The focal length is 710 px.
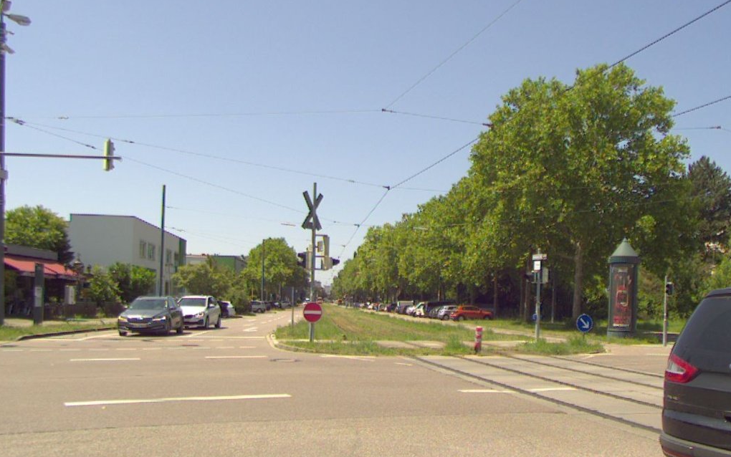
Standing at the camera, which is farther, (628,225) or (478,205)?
(478,205)

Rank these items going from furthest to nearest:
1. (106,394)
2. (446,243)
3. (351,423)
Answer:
1. (446,243)
2. (106,394)
3. (351,423)

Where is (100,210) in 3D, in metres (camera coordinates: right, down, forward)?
(-26.93, -1.60, 72.31)

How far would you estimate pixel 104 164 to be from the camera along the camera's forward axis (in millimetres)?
21607

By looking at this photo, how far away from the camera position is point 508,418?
8.50m

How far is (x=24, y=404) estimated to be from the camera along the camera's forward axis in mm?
8416

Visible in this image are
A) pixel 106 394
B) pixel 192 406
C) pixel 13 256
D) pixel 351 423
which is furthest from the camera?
pixel 13 256

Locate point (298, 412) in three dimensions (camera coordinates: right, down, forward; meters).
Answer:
(-0.84, 2.20, 8.63)

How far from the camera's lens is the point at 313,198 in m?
24.3

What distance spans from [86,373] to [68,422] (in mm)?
4965

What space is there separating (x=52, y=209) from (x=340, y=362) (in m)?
42.4

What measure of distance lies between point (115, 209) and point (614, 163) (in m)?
49.7

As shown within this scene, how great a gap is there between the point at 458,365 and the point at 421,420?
7569 mm

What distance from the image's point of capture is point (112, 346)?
1787 centimetres

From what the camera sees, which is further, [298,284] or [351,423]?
[298,284]

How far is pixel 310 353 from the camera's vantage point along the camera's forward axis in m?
16.8

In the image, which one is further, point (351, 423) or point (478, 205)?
point (478, 205)

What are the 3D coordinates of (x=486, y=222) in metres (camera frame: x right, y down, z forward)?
(8.14, -0.32, 47.55)

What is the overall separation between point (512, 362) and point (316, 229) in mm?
9311

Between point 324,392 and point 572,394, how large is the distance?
4169mm

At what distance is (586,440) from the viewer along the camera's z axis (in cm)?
746

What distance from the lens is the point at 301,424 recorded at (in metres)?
7.77

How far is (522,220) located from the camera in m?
47.5
